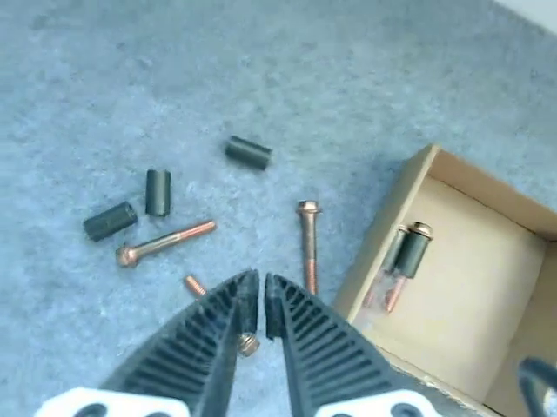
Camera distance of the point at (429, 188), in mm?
About 332 mm.
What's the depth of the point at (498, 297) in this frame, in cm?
I'd estimate 32.7 cm.
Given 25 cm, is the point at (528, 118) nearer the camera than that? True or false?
false
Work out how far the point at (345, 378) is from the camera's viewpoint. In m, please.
Maybe 0.084 m.
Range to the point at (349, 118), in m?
The point at (349, 118) sits about 0.334 m away.
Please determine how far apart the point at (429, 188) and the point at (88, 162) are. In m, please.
Roughly 0.275 m.
